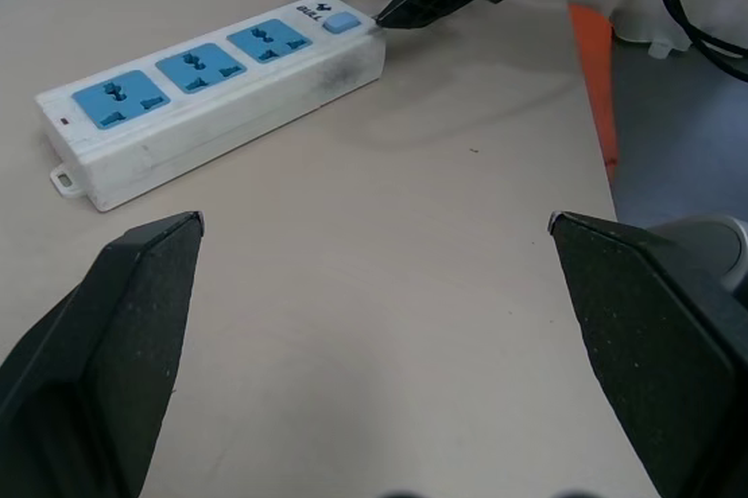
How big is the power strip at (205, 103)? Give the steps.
Real span ≈ 17.2 cm
Opposite edges: (60, 156), (383, 39)
Span in pixels = sqrt((383 - 60)^2 + (156 - 39)^2) = 344 px
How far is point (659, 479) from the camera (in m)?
0.071
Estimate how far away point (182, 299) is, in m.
0.091
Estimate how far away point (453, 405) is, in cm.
18.3
